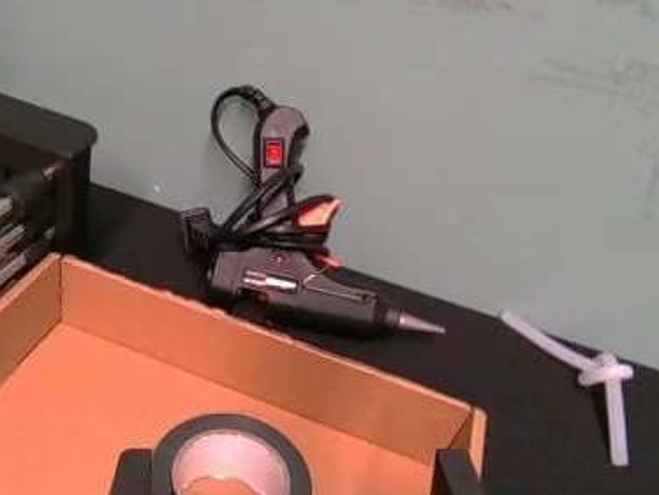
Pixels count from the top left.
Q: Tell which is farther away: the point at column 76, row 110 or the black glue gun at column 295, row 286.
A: point at column 76, row 110
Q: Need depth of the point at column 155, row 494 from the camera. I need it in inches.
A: 9
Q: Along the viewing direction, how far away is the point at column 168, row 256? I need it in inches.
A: 15
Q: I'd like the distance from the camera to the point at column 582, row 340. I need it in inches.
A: 16
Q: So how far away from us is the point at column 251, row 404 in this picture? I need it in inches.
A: 12
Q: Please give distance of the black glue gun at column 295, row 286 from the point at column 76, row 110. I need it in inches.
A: 7
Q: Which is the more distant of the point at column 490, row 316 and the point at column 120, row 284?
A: point at column 490, row 316
